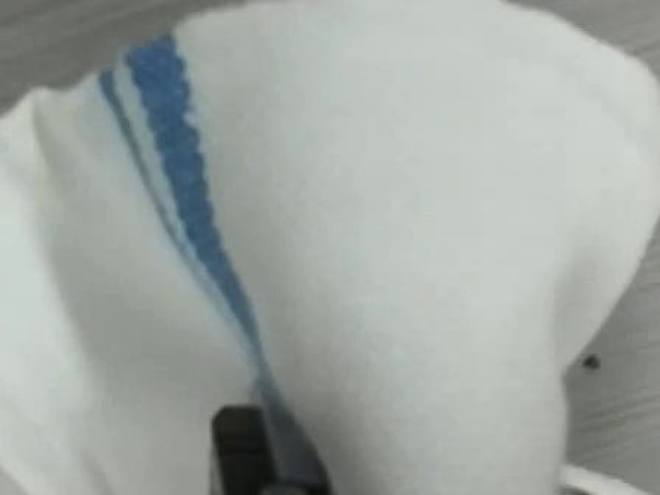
Q1. I want to know how far the spot at (x=578, y=363) is from the camera.
A1. roughly 21.3 cm

Q2. Give the depth of the spot at (x=295, y=262) relative to the camera.
A2. roughly 13.3 cm

Q3. What distance is the spot at (x=59, y=414) from the camera at?
A3. roughly 17.6 cm

Q4. Is the camera closer to the spot at (x=460, y=466) than to the spot at (x=469, y=61)? Write 1 for yes and 0 for no.
A4. 1

Q5. Give me the depth of the spot at (x=467, y=419).
A5. roughly 12.3 cm

Q6. depth from camera for the spot at (x=514, y=205)
A6. roughly 13.6 cm

Q7. Straight-line distance, the spot at (x=469, y=61) to the spot at (x=460, y=466)?
A7. roughly 5.2 cm

Q8. Next, the distance between the spot at (x=295, y=262) and the spot at (x=467, y=419).
A8. roughly 2.8 cm

